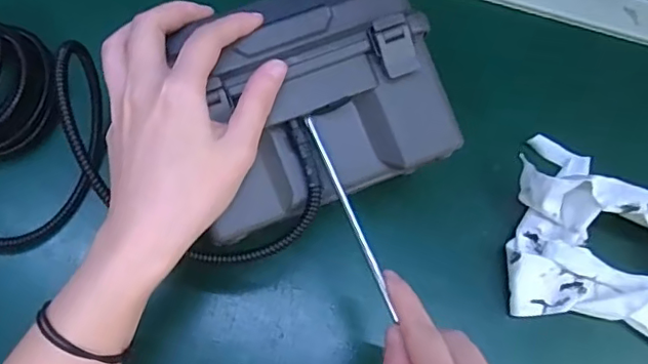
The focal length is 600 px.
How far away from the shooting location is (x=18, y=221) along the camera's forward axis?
16.01 inches

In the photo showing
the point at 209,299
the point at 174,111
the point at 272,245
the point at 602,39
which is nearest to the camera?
the point at 174,111

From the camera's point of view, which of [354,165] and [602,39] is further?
[602,39]

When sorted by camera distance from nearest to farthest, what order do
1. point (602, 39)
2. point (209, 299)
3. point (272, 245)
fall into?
1. point (272, 245)
2. point (209, 299)
3. point (602, 39)

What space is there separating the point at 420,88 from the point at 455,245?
133mm

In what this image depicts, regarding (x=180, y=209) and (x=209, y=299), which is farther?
(x=209, y=299)

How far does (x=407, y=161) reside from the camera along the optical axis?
361 mm

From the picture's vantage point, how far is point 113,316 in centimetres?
30.4

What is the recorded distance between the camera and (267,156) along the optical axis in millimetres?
351

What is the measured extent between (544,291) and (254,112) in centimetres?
24.5

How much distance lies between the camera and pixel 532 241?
0.439 meters

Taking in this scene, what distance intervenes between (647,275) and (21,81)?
0.460 metres

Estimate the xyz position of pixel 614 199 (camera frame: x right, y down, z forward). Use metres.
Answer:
(0.192, 0.012, 0.419)

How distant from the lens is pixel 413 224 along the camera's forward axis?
44.4 cm

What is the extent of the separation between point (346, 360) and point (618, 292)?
7.52 inches

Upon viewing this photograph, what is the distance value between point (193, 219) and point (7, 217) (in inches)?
7.28

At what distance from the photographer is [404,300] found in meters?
0.334

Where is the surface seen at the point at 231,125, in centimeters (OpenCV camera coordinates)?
(-5.0, -3.0, 31.8)

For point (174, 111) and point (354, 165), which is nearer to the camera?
point (174, 111)

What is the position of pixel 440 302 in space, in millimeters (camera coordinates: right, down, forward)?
(82, 87, 438)

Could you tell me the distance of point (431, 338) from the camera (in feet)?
1.019

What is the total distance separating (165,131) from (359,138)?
4.80 inches

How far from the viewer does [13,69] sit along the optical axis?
0.404m
